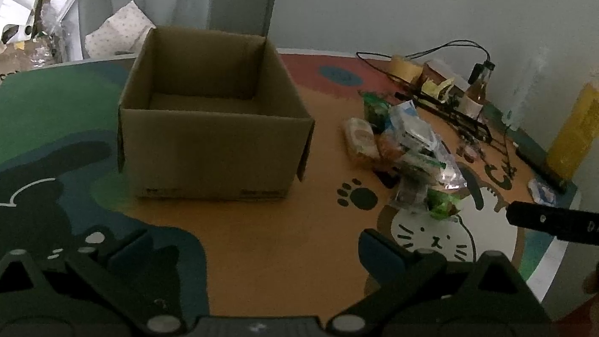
Q1. Estimate the box located at (213,127)'s real width, not how big it looks in the image. Give it in cm. Reply in plain English.
A1. The physical width of the box located at (213,127) comes out to 15.4 centimetres.

